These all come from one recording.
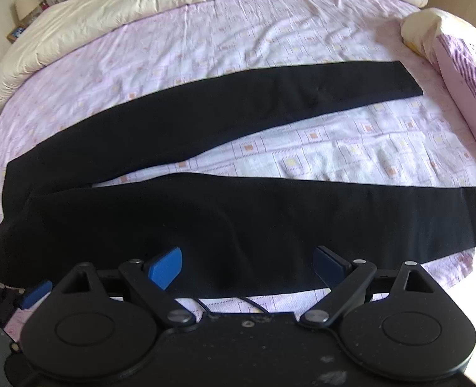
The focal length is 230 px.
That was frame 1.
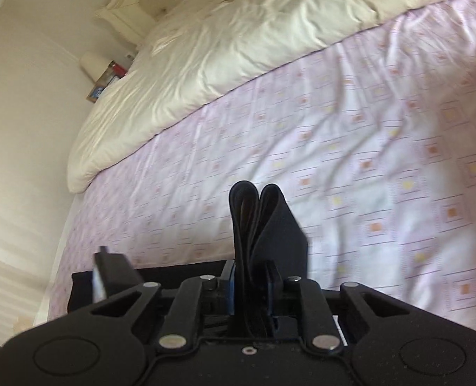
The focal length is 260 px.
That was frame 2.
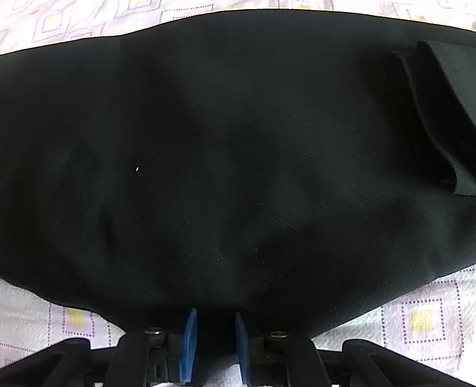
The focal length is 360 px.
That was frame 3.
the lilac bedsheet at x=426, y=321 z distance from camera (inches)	5.6
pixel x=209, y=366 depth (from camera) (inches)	5.2
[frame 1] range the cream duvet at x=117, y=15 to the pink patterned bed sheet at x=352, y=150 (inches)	27.2
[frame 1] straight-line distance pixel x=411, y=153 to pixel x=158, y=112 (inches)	15.2
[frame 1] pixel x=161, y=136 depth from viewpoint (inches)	12.1
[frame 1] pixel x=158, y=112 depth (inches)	12.8
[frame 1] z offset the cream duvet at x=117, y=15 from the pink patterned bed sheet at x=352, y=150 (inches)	6.5
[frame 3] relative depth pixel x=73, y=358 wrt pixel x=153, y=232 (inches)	-3.4
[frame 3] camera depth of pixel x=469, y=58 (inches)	6.7
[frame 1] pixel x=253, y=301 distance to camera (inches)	9.3
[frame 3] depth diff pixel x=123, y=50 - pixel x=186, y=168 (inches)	1.6
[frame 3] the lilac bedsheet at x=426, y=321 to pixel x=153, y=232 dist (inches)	5.3
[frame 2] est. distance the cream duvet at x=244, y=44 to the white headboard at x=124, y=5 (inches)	59.6
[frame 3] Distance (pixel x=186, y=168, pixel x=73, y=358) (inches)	4.3
